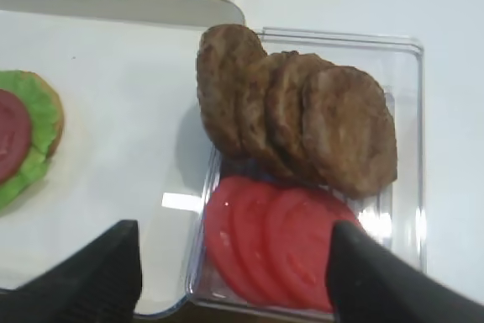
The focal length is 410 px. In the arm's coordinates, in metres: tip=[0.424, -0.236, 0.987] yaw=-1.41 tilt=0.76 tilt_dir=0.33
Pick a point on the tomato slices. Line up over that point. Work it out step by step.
Tomato slices: pixel (280, 241)
Where the gripper would land: (265, 286)
Error right in the picture ≈ 0.009 m
Error up in the picture ≈ 0.026 m
Picture right, in the arm's axes = (cos(yaw), sin(yaw)) = (cos(-1.41), sin(-1.41)) = (0.160, -0.987)
Picture up, in the arm's axes = (-sin(yaw), cos(yaw)) = (0.987, 0.160)
Move = error right * picture right + error up * picture up = 0.009 * (0.160, -0.987) + 0.026 * (0.987, 0.160) = (0.027, -0.005) m
Target = tip + move = (0.424, -0.236) + (0.027, -0.005) = (0.451, -0.241) m
Length of the move = sqrt(0.027^2 + (-0.005)^2) = 0.027 m
Lined up before moving (within 0.02 m)? 0.027 >= 0.02, so no
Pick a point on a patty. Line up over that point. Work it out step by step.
Patty: pixel (349, 129)
Where the gripper would land: (265, 286)
Error right in the picture ≈ 0.057 m
Error up in the picture ≈ 0.099 m
Picture right, in the arm's axes = (cos(yaw), sin(yaw)) = (cos(-1.41), sin(-1.41)) = (0.160, -0.987)
Picture up, in the arm's axes = (-sin(yaw), cos(yaw)) = (0.987, 0.160)
Move = error right * picture right + error up * picture up = 0.057 * (0.160, -0.987) + 0.099 * (0.987, 0.160) = (0.107, -0.040) m
Target = tip + move = (0.424, -0.236) + (0.107, -0.040) = (0.531, -0.276) m
Length of the move = sqrt(0.107^2 + (-0.040)^2) = 0.114 m
Lined up before moving (within 0.02 m)? 0.114 >= 0.02, so no
